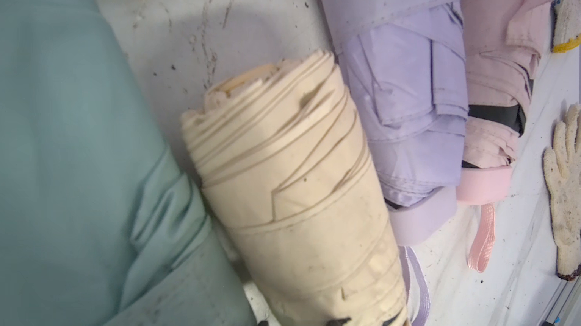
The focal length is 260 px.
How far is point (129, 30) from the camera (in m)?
0.09
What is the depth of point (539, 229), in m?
0.31
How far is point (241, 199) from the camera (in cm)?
7.2
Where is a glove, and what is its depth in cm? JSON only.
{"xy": [564, 157], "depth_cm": 31.2}
